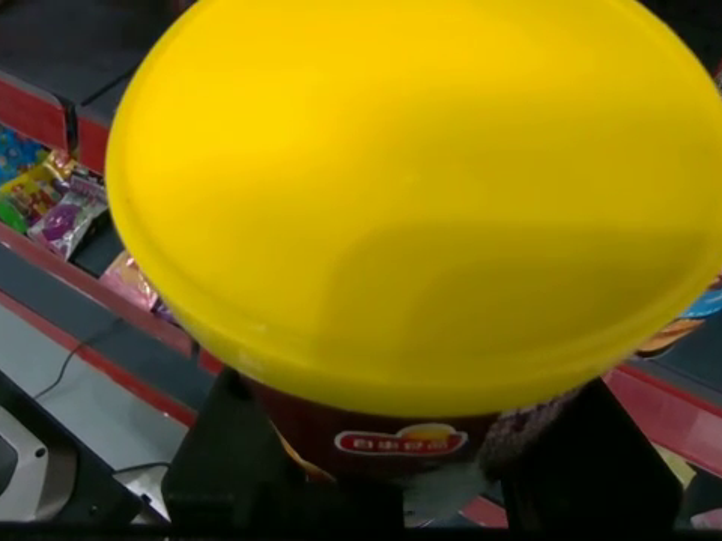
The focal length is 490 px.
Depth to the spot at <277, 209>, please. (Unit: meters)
0.055 m
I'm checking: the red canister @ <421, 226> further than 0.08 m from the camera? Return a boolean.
false
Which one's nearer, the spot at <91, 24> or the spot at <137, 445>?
the spot at <91, 24>
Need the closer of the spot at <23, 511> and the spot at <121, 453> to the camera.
the spot at <23, 511>
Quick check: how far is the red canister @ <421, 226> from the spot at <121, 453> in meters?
1.292 m
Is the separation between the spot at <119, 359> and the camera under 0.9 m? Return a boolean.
false
